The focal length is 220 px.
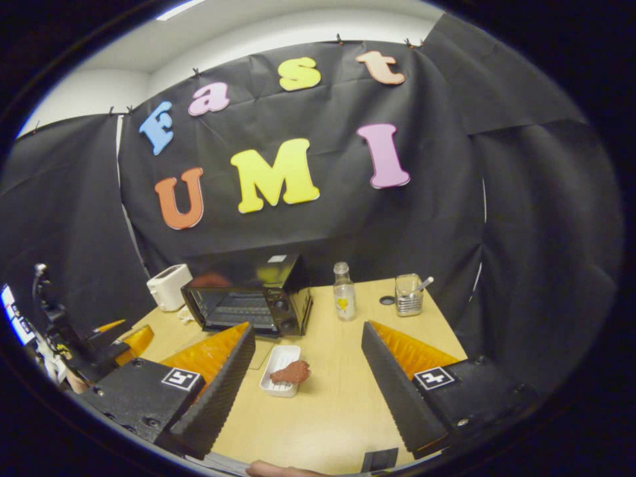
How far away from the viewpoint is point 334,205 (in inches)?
33.76

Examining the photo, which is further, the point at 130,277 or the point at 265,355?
the point at 130,277

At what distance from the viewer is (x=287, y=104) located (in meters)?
0.760

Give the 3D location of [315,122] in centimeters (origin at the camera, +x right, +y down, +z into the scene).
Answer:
(-0.2, -55.1, 77.6)

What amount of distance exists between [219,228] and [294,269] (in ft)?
1.596

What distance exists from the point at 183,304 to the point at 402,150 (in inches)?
49.83

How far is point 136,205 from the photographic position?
32.15 inches

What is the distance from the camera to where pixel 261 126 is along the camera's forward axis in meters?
0.792

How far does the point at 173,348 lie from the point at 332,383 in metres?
0.560

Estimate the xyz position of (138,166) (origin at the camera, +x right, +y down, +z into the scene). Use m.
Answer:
(-0.946, -0.447, 0.766)

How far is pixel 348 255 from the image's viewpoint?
0.904 metres

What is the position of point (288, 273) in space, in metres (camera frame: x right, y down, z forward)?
(-0.081, 0.112, 0.581)

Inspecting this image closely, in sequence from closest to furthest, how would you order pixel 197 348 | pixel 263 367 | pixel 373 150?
pixel 197 348, pixel 263 367, pixel 373 150

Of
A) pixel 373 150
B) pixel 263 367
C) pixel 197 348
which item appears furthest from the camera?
pixel 373 150

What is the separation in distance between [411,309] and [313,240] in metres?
0.503

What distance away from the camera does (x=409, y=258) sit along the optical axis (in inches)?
34.52

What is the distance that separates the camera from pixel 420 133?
73.5cm

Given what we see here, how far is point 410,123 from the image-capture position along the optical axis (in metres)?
0.723

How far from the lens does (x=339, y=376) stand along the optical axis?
1.290 feet

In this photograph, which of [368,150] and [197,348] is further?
[368,150]

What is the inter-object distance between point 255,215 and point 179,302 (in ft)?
1.955

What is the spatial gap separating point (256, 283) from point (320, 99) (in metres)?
0.868

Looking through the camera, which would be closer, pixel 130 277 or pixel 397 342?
pixel 397 342
